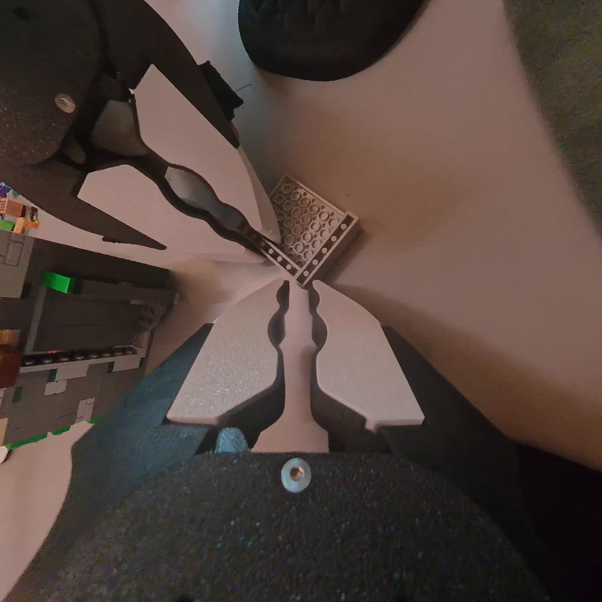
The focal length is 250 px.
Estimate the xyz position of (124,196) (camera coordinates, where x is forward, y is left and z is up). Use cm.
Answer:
(11.7, 8.2, 4.9)

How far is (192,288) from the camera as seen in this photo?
193 mm

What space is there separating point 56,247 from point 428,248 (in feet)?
0.658

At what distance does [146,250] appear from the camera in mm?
215

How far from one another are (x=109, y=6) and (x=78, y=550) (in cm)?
15.2

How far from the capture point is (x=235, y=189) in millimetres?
129

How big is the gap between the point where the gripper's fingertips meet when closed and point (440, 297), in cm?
7.5

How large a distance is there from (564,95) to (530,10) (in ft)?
0.136

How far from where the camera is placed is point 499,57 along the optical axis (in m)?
0.129

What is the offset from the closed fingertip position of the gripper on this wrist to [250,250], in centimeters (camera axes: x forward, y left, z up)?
(0.4, 2.8, 2.0)

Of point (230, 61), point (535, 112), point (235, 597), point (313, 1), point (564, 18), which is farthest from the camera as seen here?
point (230, 61)

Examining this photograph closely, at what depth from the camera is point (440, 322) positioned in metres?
0.129

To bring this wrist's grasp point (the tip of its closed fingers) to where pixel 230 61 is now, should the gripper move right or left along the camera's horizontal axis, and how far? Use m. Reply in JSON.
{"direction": "left", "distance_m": 0.054}

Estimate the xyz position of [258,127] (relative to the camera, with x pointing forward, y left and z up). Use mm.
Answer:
(183, 31, 125)

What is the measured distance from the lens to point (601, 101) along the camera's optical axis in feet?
0.301

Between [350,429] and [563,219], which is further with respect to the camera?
[563,219]

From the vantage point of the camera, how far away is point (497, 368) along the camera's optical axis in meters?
0.118

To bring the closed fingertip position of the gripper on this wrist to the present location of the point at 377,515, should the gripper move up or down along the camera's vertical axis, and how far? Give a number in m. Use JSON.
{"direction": "down", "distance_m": 0.047}

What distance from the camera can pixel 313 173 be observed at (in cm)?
16.3

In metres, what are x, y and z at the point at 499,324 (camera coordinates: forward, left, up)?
(0.119, -0.094, -0.011)

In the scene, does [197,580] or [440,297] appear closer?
[197,580]

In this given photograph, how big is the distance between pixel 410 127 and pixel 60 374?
250mm

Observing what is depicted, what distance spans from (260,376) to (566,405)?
0.432 feet

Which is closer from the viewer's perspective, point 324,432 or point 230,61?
point 324,432

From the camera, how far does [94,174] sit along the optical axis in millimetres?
110

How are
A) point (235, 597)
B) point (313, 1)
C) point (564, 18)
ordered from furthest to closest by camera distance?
1. point (313, 1)
2. point (564, 18)
3. point (235, 597)

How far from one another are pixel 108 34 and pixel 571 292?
0.687 ft
